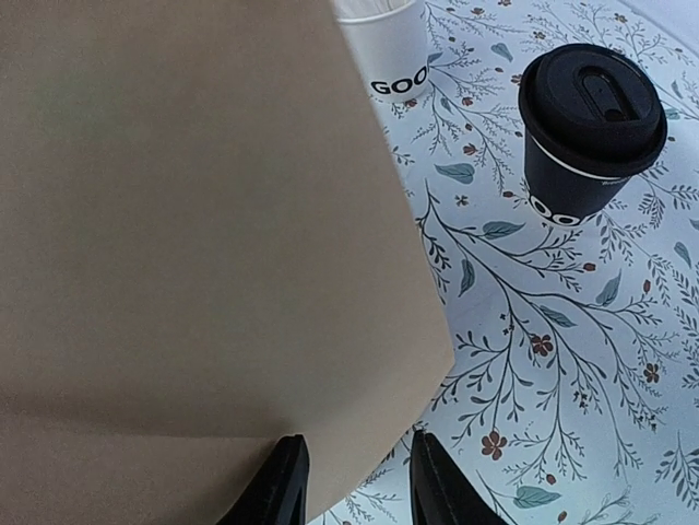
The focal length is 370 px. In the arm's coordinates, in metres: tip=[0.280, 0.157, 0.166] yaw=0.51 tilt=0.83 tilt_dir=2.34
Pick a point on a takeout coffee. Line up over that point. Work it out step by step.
Takeout coffee: pixel (590, 131)
Spot straight below the gripper: (417, 415)
Offset right in the image ≈ 0.107 m
Offset up in the image ≈ 0.122 m
Image right, in the arm's axes = (cos(yaw), sin(yaw)) = (cos(0.51), sin(0.51)) = (0.873, 0.488)
Image up, in the arm's axes = (-sin(yaw), cos(yaw)) = (-0.488, 0.873)
Move = offset right × image right + offset up × image up = 0.107 × (0.873, 0.488) + 0.122 × (-0.488, 0.873) = (0.034, 0.159) m
Goal = tip + move = (0.280, 0.157) + (0.034, 0.159) = (0.314, 0.316) m
Distance to move = √(0.034² + 0.159²) = 0.163 m
Lined up before moving (within 0.02 m)? 0.163 ≥ 0.02, so no
